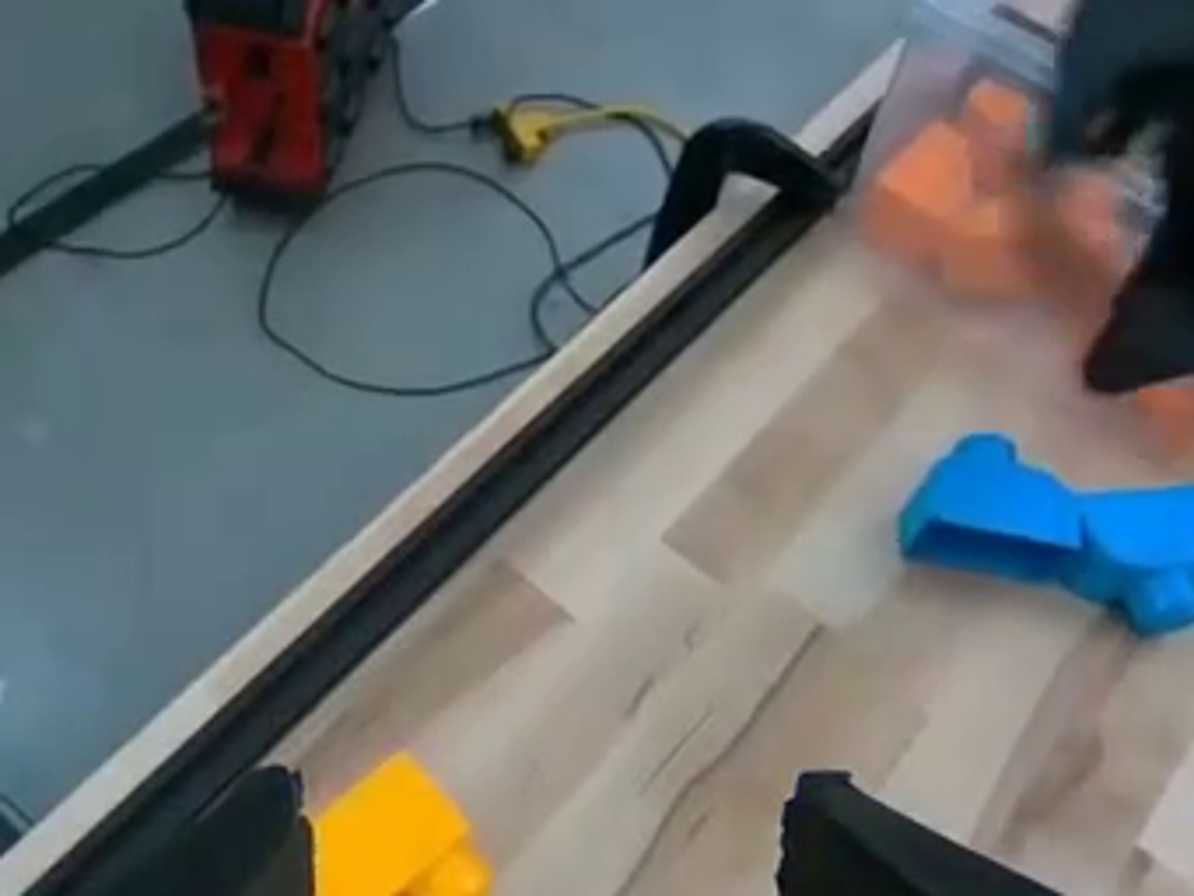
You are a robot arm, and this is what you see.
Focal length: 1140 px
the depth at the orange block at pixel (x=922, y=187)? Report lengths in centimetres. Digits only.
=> 52.4
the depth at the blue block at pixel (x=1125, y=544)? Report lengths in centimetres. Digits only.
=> 46.2
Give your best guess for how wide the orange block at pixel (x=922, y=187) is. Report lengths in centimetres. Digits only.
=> 4.2
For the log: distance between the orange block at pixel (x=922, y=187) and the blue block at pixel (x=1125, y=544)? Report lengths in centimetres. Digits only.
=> 19.0
